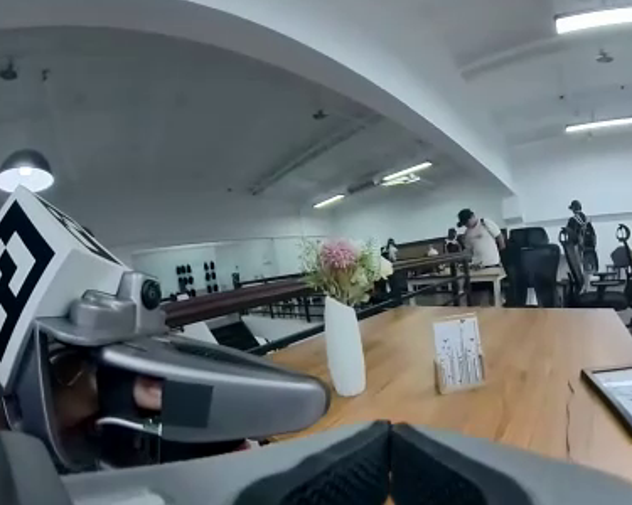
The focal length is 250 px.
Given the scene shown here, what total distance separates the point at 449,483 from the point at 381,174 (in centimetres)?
614.8

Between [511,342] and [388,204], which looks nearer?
[511,342]

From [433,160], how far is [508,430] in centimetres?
568.9

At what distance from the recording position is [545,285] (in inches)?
61.37

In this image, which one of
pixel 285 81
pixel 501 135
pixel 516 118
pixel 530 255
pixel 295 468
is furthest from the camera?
pixel 501 135

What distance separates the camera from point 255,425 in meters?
0.098

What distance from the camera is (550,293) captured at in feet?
5.040

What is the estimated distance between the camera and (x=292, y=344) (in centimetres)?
102.2

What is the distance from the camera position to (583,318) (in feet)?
1.708

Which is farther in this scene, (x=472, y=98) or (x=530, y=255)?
(x=472, y=98)

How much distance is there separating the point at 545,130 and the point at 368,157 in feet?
12.153

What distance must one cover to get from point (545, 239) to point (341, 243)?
6.687ft

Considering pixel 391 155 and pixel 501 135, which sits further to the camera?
pixel 391 155

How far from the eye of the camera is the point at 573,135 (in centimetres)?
327.1

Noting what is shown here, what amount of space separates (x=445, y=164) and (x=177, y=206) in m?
5.668

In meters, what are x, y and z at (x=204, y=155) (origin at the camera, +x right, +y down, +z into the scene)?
(-1.980, -1.705, 4.525)

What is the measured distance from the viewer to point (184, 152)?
14.018 ft

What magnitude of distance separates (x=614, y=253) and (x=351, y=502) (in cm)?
575.0

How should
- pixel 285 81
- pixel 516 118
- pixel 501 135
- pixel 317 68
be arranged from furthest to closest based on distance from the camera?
pixel 501 135
pixel 516 118
pixel 285 81
pixel 317 68

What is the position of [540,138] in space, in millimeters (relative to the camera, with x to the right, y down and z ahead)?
(4365, -2619, 3864)

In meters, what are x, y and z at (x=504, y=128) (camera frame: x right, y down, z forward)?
(3.468, -2.621, 3.973)

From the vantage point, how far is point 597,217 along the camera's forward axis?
3.003 meters

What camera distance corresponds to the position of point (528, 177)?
13.455ft
